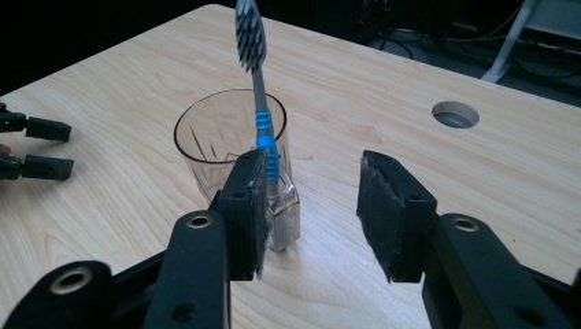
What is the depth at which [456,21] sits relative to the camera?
1.89m

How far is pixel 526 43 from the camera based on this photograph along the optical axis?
166.8 centimetres

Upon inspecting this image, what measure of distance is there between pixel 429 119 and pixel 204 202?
0.26 meters

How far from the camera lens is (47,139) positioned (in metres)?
0.35

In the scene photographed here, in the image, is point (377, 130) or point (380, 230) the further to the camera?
point (377, 130)

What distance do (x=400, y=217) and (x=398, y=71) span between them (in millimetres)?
381

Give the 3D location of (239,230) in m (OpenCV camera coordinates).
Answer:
(-0.013, 0.017, 0.075)

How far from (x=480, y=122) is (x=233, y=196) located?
0.35 metres

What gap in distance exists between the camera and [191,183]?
303mm

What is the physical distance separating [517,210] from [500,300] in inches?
10.23

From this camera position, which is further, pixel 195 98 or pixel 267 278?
pixel 195 98

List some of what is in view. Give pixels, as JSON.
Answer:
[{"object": "small clear holder", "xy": [285, 217]}, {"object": "clear glass", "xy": [219, 140]}]

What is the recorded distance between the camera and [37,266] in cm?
25.4

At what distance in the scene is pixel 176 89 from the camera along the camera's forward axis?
16.54 inches

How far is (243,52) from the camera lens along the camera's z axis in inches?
5.09

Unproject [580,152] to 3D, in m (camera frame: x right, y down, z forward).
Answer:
(0.284, -0.011, 0.290)

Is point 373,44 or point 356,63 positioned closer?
point 356,63

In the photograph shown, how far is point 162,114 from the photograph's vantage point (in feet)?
1.26
